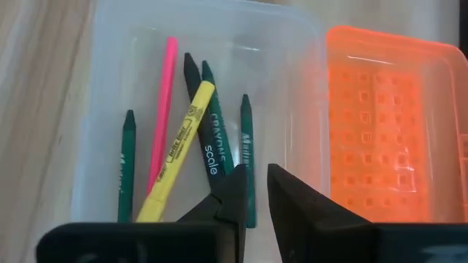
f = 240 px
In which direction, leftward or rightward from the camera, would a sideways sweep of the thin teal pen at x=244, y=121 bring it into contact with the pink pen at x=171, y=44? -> Leftward
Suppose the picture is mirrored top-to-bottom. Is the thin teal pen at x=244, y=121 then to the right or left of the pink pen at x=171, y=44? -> Right
